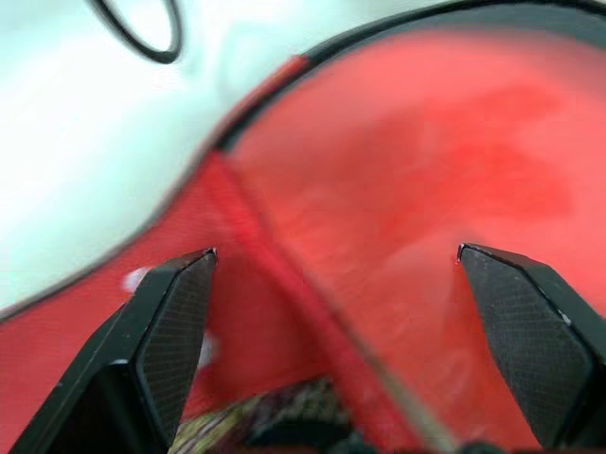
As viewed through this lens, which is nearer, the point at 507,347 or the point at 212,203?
the point at 507,347

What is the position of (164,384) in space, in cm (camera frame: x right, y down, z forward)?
(-2.5, 3.0, 6.9)

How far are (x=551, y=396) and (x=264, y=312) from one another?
0.068m

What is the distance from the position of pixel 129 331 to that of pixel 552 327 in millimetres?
76

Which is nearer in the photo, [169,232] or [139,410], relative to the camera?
[139,410]

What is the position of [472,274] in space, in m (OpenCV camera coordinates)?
(0.046, 0.013, 0.098)

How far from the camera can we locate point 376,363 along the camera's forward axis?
94 millimetres

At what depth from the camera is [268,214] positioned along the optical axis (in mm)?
118

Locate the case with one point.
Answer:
(398, 188)

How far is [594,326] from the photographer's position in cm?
6.3

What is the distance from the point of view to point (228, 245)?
0.376ft

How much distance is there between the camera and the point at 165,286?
0.074 metres

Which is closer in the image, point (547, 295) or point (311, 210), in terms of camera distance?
point (547, 295)

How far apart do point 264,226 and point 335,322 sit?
0.037 meters

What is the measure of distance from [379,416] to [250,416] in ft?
0.106

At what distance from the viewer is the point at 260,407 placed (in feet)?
0.313

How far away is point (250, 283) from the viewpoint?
0.358 feet

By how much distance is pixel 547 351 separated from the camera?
7.0 centimetres
